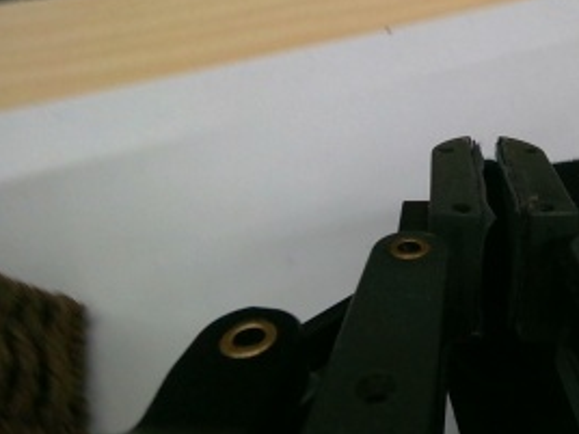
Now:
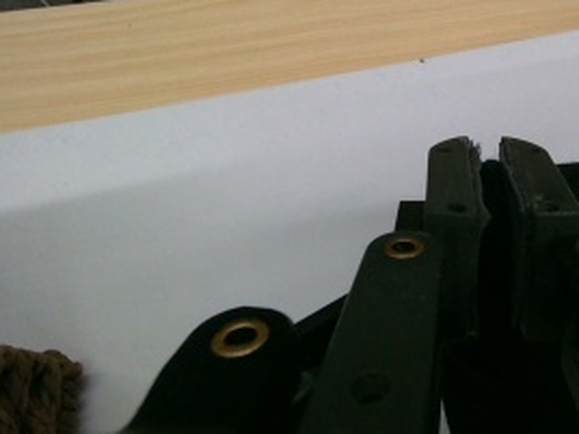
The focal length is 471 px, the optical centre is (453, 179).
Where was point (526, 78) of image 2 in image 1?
[487, 42]
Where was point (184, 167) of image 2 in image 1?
[170, 134]
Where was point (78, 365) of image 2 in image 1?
[82, 305]
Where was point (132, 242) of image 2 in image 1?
[126, 202]
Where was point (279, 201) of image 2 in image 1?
[259, 161]
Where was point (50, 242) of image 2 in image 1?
[50, 205]
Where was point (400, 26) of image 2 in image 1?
[370, 2]
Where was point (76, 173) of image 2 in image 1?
[70, 144]
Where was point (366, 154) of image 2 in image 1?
[338, 116]
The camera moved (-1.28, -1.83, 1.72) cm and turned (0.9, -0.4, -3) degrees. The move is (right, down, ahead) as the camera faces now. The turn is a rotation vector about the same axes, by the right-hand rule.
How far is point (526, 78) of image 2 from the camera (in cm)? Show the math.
In image 1: (487, 42)
Lens distortion: small
Corrected for the turn = (487, 42) rotated by (-0.9, 0.4, 3) degrees = (497, 52)
Parallax in x = 497 - 526 = -29 px
Pixels from centre = 497 - 453 = 44 px
Depth = (focal length · move right - pixels from centre · move ahead) / parallax = (471 · (-1.28) - 44 · 1.72) / (-29) = (-602.88 - 75.68) / (-29) = -678.56 / (-29) = 23.4 cm
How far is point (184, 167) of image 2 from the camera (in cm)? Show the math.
In image 1: (170, 134)
Lens distortion: small
Corrected for the turn = (170, 134) rotated by (-0.9, 0.4, 3) degrees = (177, 127)
Parallax in y = 127 - 167 = -40 px
Pixels from centre = 127 - 179 = -52 px
Depth = (focal length · move down - pixels from centre · move ahead) / parallax = (471 · (-1.83) - (-52) · 1.72) / (-40) = (-861.93 - (-89.44)) / (-40) = -772.49 / (-40) = 19.3 cm
